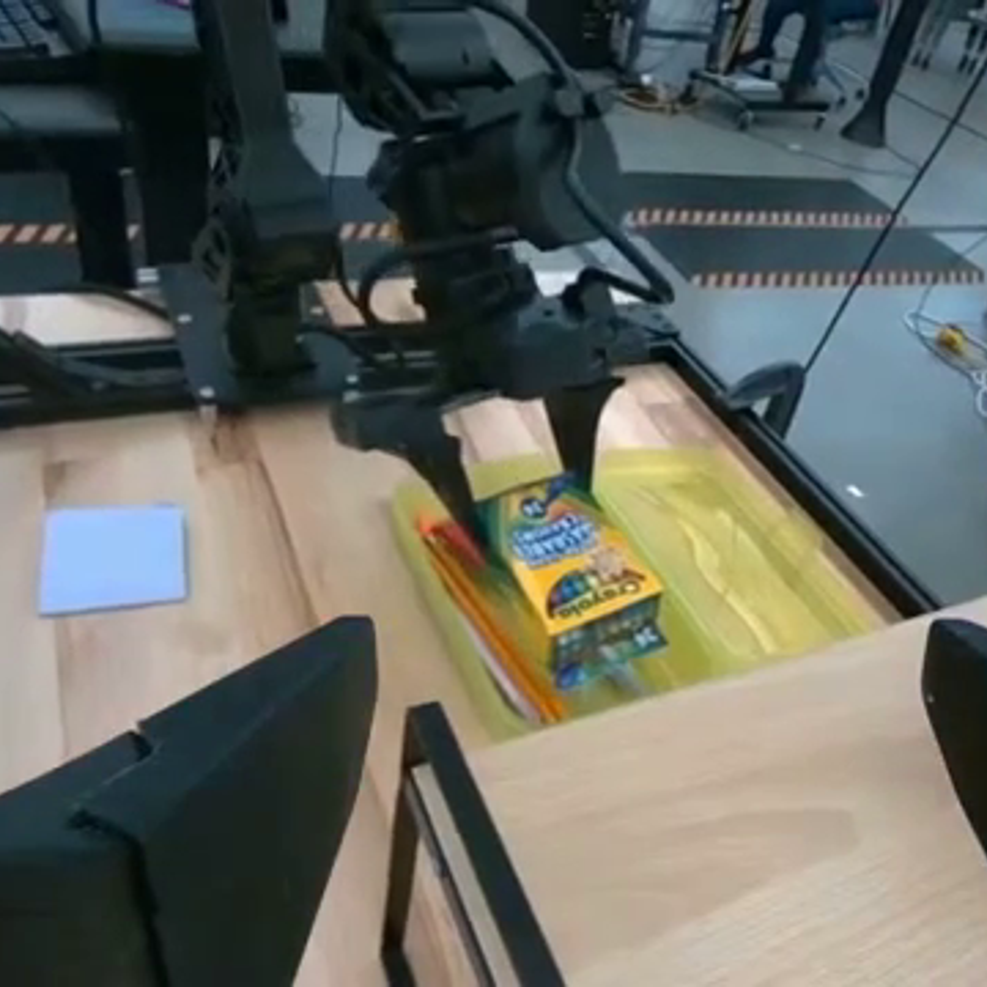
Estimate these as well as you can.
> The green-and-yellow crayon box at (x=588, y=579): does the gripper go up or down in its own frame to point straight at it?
Down.
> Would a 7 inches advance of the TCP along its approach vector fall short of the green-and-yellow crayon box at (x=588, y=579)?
Yep.
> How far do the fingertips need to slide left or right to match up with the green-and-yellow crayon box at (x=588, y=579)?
Left by 0.2 inches.
